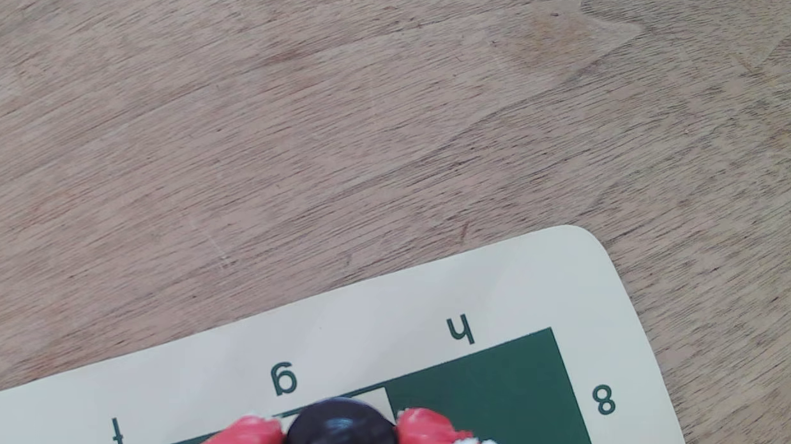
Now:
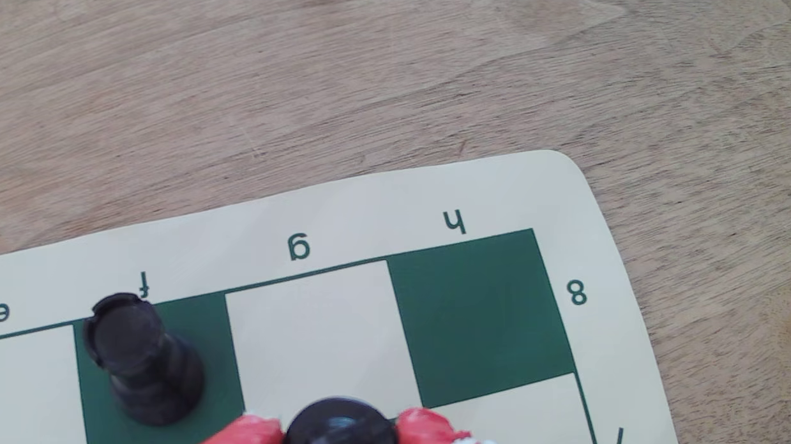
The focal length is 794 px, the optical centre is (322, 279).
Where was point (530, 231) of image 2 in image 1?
[548, 332]
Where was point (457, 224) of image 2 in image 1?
[464, 332]
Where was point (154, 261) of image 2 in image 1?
[125, 405]
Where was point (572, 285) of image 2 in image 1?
[598, 392]
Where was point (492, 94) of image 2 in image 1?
[495, 158]
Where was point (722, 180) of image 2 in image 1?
[761, 234]
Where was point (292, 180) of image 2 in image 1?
[269, 294]
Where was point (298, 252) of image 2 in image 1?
[283, 386]
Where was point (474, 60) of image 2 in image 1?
[472, 116]
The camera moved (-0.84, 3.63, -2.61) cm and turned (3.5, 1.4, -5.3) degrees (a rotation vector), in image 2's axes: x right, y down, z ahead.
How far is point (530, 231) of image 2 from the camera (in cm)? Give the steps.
Same point in image 1: (548, 332)
Lens distortion: too large to triangulate
Estimated depth ~ 18.6 cm
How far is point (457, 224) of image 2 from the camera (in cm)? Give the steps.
Same point in image 1: (464, 332)
Lens distortion: small
Without the rotation = (464, 332) rotated by (-3.5, -1.4, 5.3) degrees = (437, 393)
Parallax in y = 393 - 224 = 169 px
Pixels from centre = 393 - 279 = 114 px
Depth = (focal length * move down - pixels from centre * move ahead) / parallax = (794 * 3.63 - 114 * (-2.61)) / 169 = (2882.22 - (-297.54)) / 169 = 3179.76 / 169 = 18.8 cm
